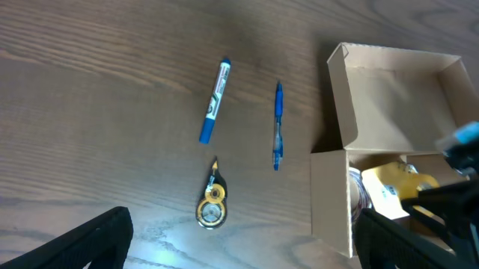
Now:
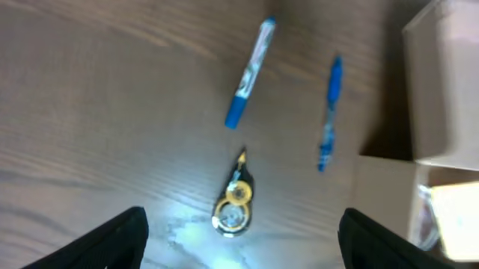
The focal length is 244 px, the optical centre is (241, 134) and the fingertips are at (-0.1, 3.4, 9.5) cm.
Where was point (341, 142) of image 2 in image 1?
[290, 146]
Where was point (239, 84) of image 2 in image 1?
[208, 109]
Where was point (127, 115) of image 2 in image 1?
[119, 140]
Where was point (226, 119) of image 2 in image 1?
[200, 136]
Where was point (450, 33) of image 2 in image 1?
[352, 65]
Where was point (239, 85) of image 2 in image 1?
[208, 110]
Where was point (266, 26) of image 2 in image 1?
[223, 65]
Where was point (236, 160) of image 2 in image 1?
[211, 167]
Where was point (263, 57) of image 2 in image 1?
[223, 88]
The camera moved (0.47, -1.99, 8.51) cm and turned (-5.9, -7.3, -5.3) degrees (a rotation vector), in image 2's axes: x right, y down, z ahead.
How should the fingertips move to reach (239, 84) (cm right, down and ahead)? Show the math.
In image 1: (208, 109)
Lens distortion: small
Corrected for the turn = (208, 109) rotated by (5.9, 7.3, 5.3) degrees = (243, 82)
Parallax in x = 243 - 239 = 4 px, too small to triangulate
Depth by eye ≈ 28.5 cm
Right of the camera = (x - centre x) * depth / focal length = (239 - 241) * 28.5 / 244 = -0.2 cm
Down from the camera = (y - centre y) * depth / focal length = (84 - 134) * 28.5 / 244 = -5.8 cm
From the fingertips = (right, down, depth) - fingertips = (-0.2, -5.8, 28.5) - (-0.1, 3.4, 9.5) = (-0.1, -9.2, 19.0) cm
Would the fingertips close on that exact spot? no
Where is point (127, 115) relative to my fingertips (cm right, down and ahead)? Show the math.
In image 1: (119, 140)
Lens distortion: small
Corrected for the turn = (119, 140) rotated by (5.9, 7.3, 5.3) degrees = (156, 106)
Parallax in x = 156 - 127 = 29 px
Pixels from centre = 156 - 241 = -85 px
Depth = (focal length * move right - pixels from centre * move ahead) / parallax = (244 * 0.47 - (-85) * 8.51) / 29 = (114.68 - (-723.35)) / 29 = 838.03 / 29 = 28.9 cm
Right of the camera = (x - centre x) * depth / focal length = (127 - 241) * 28.9 / 244 = -13.5 cm
Down from the camera = (y - centre y) * depth / focal length = (115 - 134) * 28.9 / 244 = -2.3 cm
From the fingertips = (right, down, depth) - fingertips = (-13.5, -2.3, 28.9) - (-0.1, 3.4, 9.5) = (-13.4, -5.7, 19.4) cm
Would the fingertips close on that exact spot? no
